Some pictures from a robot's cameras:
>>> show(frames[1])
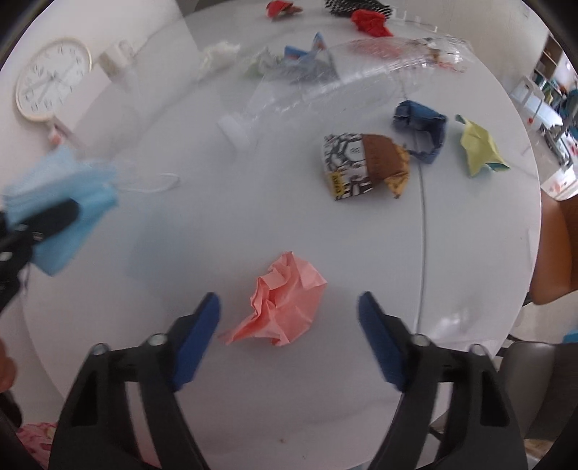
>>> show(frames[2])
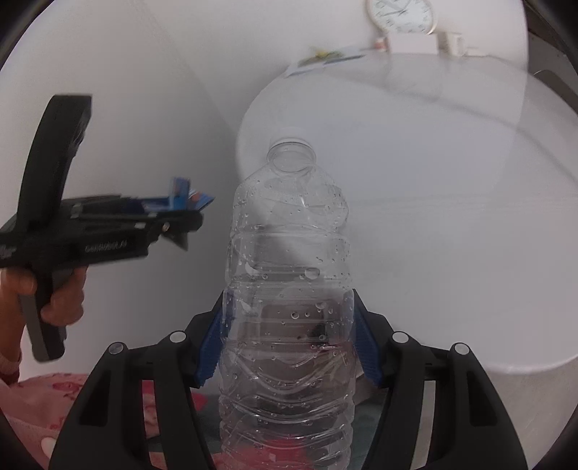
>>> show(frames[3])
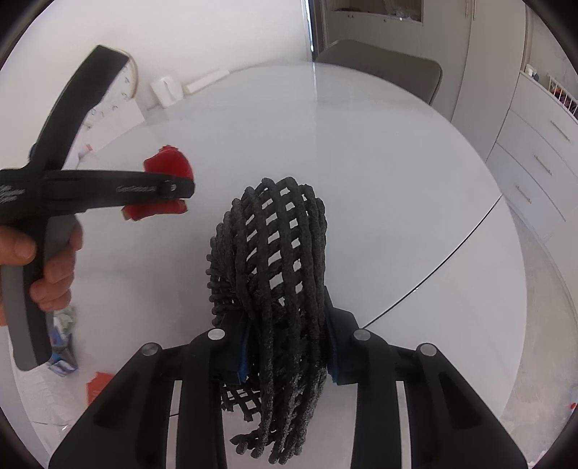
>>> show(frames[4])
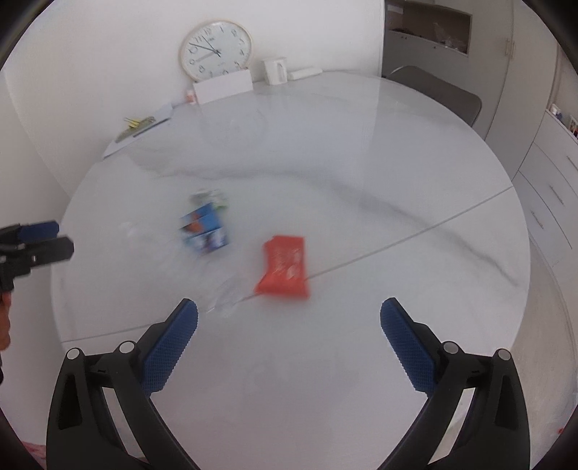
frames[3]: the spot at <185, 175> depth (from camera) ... 19.0 centimetres
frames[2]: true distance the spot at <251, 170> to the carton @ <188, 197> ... 23.6 centimetres
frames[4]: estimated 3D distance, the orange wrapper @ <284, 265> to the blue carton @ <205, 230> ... 11.0 centimetres
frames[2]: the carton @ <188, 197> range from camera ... 18.5 centimetres
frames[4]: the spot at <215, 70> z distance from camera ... 58.6 centimetres
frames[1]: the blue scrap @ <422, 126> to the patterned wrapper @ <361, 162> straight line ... 8.1 centimetres
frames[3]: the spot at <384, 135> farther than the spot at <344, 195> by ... 5.8 centimetres
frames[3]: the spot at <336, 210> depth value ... 22.8 centimetres
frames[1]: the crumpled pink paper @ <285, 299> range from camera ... 12.7 centimetres
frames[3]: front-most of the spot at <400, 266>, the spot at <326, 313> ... The spot at <326, 313>
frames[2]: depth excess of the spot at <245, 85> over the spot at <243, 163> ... 41.3 centimetres
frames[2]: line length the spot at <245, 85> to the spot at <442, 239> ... 101.0 centimetres
